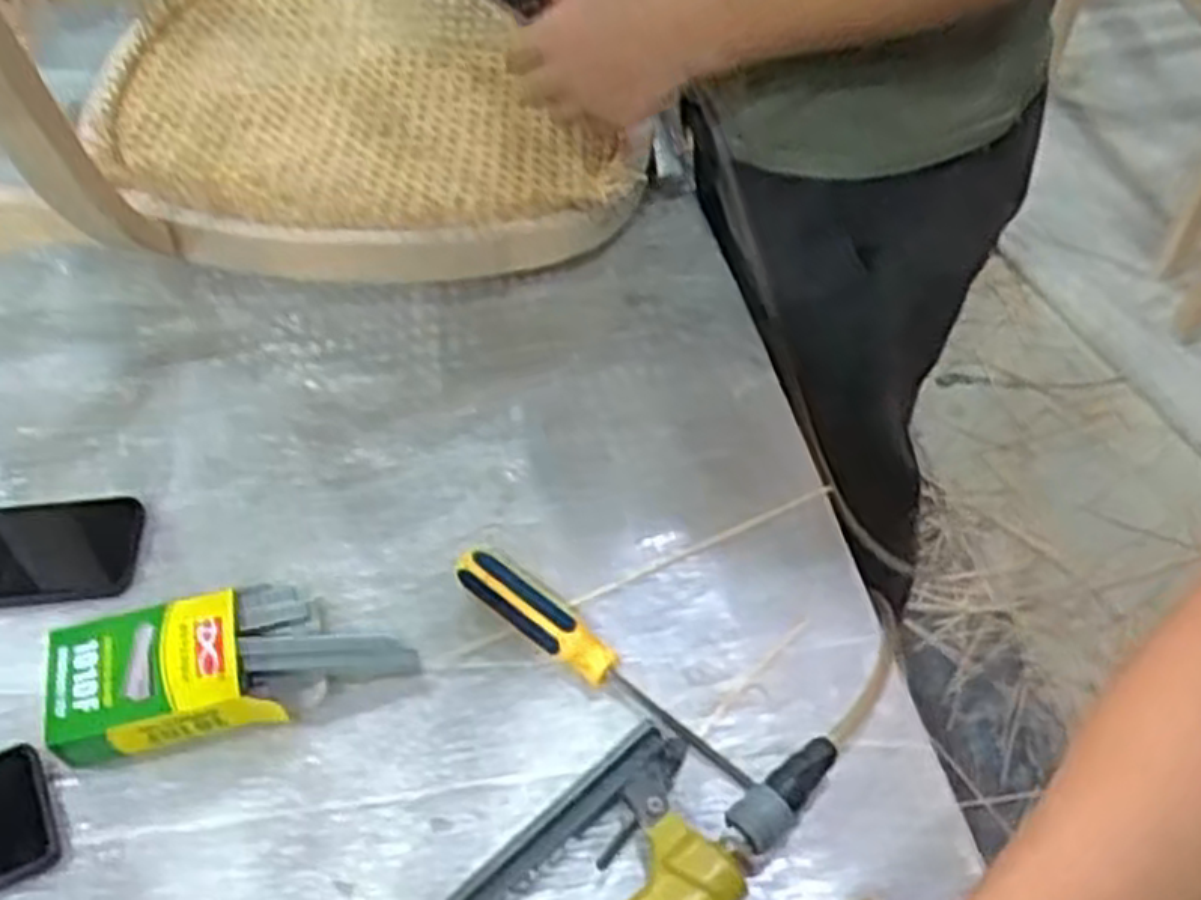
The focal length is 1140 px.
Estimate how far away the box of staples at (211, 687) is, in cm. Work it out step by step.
Edges: (44, 736), (417, 652)
Actual size across the line of sight ≈ 22.6 cm
Size in pixels = √((417 - 44)² + (736 - 652)²) = 382 px
Distance from the camera = focal length × actual size / size in pixels = 1140 × 22.6 / 382 = 67.4 cm
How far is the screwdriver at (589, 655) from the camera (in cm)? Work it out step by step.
Edges: (462, 553), (753, 786)
Actual size across the line of sight ≈ 21.6 cm
Size in pixels = √((753 - 462)² + (786 - 553)²) = 373 px
Distance from the camera = focal length × actual size / size in pixels = 1140 × 21.6 / 373 = 66.0 cm
